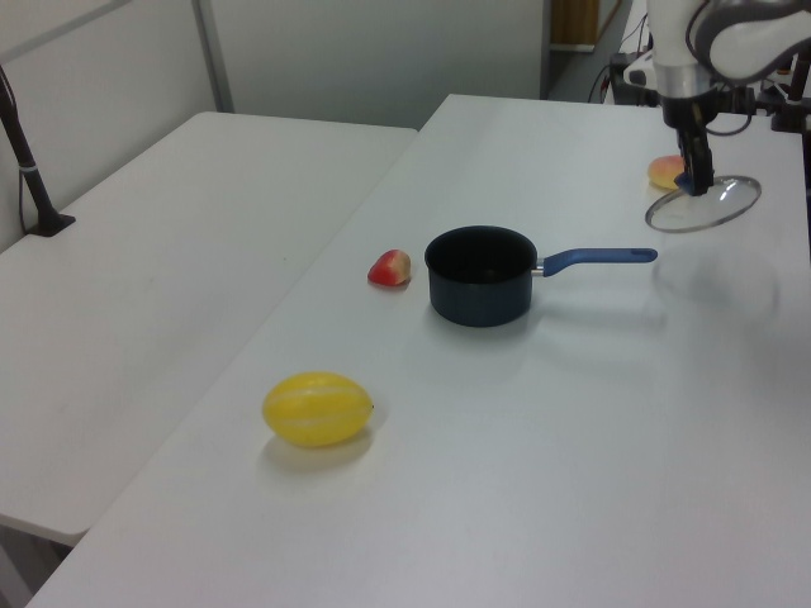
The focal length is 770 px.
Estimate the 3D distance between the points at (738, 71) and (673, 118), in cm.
18.4
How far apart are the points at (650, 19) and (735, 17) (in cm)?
14.7
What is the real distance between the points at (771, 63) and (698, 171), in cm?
22.6
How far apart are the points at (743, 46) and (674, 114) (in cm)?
20.2
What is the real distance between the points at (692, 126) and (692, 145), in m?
0.028
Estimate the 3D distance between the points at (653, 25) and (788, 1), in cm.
18.6
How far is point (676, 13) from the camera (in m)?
0.977
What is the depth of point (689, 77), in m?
1.030
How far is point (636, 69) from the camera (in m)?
1.093
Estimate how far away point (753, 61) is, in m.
0.893
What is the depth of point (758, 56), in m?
0.888
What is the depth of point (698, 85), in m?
1.037
